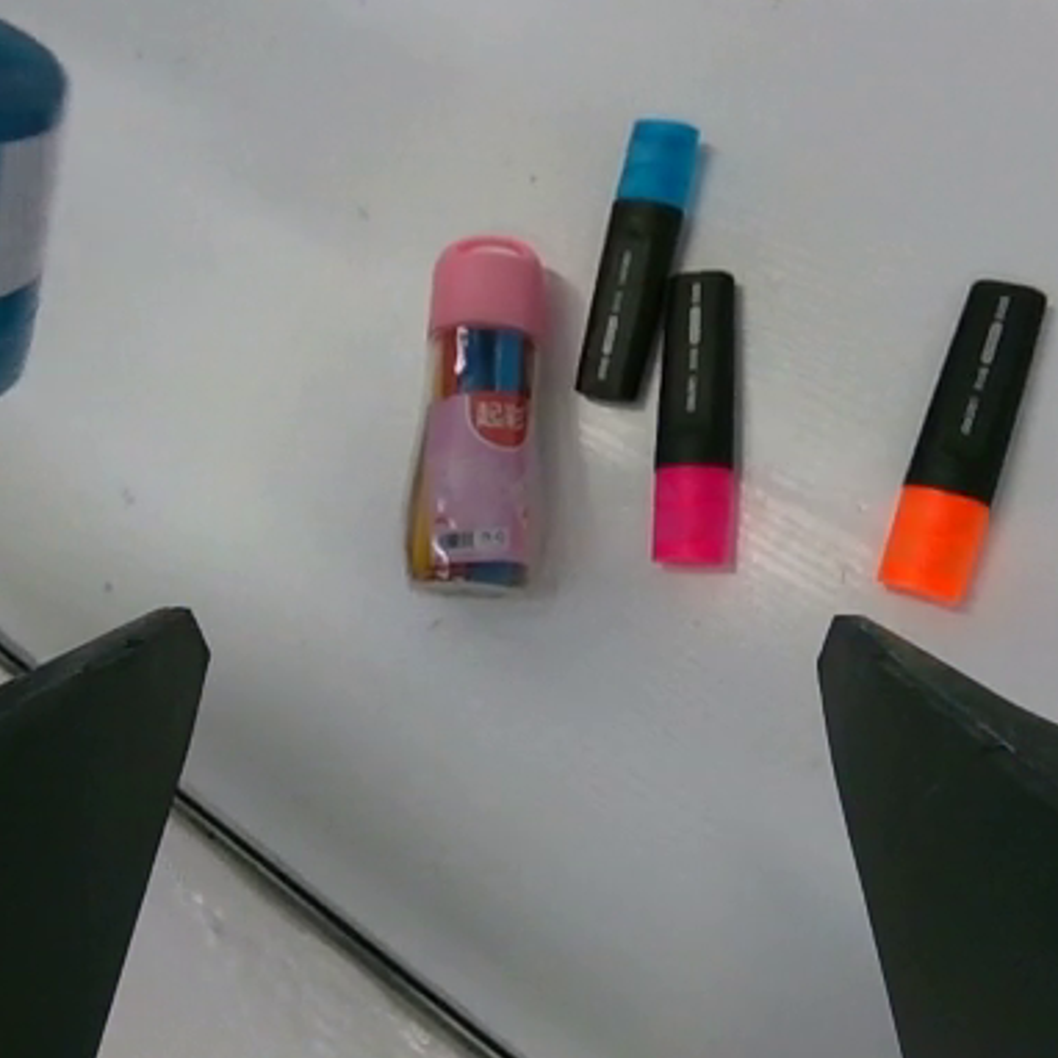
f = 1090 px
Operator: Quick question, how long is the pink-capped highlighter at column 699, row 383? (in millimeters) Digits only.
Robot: 106
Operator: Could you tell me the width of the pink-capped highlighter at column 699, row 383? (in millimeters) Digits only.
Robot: 27
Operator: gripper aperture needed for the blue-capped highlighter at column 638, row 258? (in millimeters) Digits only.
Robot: 26
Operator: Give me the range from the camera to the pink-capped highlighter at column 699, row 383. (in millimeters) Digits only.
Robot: 376
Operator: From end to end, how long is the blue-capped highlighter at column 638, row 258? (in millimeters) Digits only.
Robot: 107
